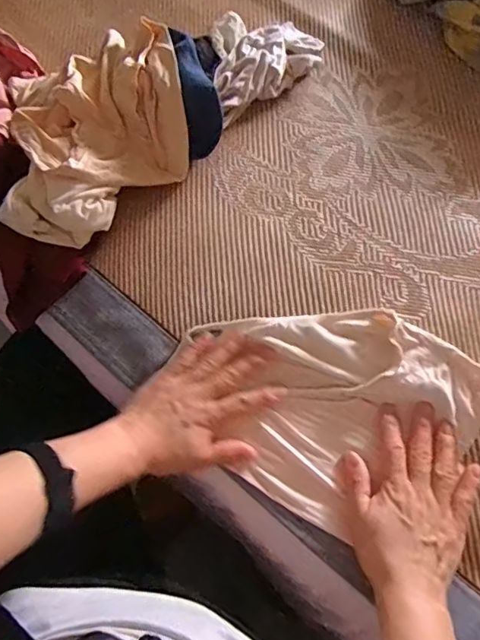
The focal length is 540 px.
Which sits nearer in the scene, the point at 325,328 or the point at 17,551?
the point at 17,551

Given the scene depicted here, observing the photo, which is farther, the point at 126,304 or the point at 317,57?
the point at 317,57

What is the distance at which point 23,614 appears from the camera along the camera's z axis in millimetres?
444

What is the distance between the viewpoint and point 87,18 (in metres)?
0.734

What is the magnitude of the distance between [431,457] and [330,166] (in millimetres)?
329

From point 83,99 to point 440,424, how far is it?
19.68 inches

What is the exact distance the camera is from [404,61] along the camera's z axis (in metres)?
0.667

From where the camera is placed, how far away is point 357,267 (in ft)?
1.902

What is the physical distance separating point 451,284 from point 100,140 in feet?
1.349

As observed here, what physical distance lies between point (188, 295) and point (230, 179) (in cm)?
14.6

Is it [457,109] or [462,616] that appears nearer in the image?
[462,616]

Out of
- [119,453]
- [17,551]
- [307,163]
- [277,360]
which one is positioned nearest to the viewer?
[17,551]

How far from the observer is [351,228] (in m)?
0.592

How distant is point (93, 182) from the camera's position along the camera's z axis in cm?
55.0

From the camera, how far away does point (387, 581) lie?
0.470m

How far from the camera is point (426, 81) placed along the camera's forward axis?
658 mm

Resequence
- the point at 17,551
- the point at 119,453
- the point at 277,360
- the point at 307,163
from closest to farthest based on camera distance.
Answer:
the point at 17,551 < the point at 119,453 < the point at 277,360 < the point at 307,163

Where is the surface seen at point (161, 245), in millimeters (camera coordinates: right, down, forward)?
(-88, -85, 589)

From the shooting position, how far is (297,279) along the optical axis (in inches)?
22.92

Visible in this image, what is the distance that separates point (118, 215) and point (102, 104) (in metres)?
0.129

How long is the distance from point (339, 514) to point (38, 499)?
263 millimetres

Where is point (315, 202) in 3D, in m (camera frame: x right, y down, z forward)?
(0.086, -0.135, 0.603)

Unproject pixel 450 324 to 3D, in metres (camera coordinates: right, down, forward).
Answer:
(0.215, 0.002, 0.565)
